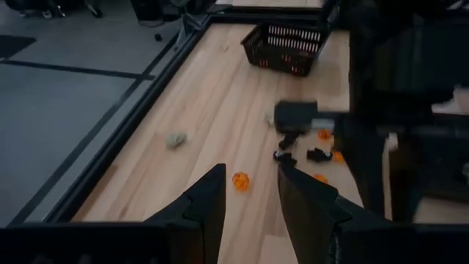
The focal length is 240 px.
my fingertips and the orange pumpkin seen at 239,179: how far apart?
0.218 metres
